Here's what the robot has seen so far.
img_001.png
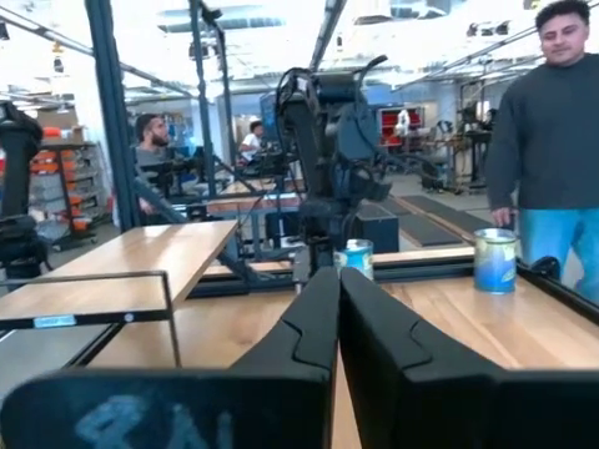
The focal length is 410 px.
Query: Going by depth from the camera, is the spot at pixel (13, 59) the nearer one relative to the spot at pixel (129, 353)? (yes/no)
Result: No
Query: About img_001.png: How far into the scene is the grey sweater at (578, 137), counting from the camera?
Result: Approximately 1.36 m
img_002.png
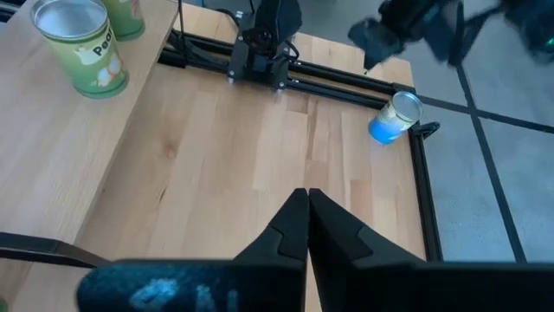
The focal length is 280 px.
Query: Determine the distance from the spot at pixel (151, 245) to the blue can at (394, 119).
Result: Approximately 0.49 m
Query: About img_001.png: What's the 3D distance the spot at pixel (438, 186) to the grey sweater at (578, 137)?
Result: Approximately 4.32 m
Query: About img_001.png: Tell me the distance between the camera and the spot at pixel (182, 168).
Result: Approximately 2.39 m
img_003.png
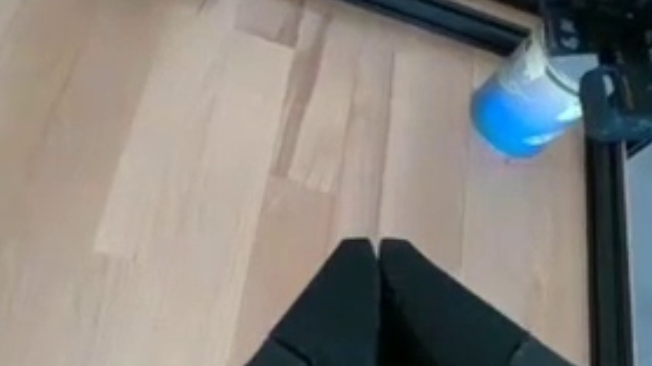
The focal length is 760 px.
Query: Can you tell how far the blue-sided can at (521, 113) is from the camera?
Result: Approximately 0.53 m
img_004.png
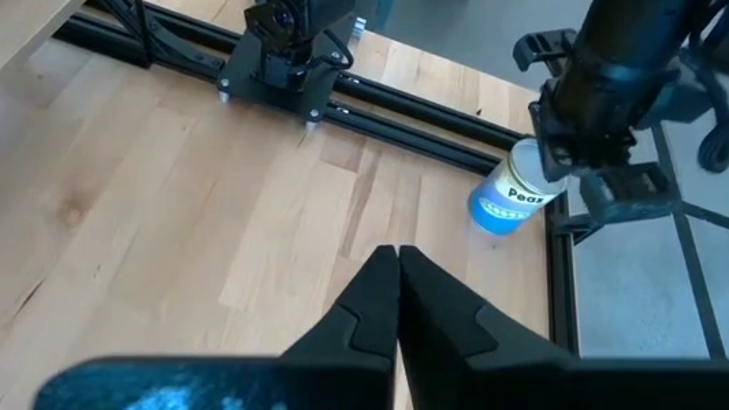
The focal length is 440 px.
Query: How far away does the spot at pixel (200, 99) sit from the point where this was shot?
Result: Approximately 0.50 m
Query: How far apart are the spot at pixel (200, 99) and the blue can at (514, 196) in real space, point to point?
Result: Approximately 0.37 m
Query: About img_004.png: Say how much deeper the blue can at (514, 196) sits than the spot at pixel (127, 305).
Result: Approximately 0.08 m
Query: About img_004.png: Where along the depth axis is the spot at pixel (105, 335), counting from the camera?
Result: Approximately 0.36 m
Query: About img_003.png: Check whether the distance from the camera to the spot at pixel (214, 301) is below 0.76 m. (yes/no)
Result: Yes
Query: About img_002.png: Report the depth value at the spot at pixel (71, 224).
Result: Approximately 0.28 m
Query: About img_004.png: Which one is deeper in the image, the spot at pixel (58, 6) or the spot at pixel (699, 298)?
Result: The spot at pixel (699, 298)
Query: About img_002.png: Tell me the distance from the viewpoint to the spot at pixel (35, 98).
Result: Approximately 0.34 m
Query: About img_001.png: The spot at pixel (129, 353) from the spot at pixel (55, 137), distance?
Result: Approximately 5.25 m
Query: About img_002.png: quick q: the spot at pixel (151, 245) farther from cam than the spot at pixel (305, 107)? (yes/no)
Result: No
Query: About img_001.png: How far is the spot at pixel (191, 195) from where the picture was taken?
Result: Approximately 2.33 m
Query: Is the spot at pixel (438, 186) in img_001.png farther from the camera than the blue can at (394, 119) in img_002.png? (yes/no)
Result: Yes
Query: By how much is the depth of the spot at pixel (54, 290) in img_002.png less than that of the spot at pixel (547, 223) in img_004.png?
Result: 0.17 m
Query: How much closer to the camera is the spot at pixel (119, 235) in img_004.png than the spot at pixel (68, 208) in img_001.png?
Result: 4.37 m
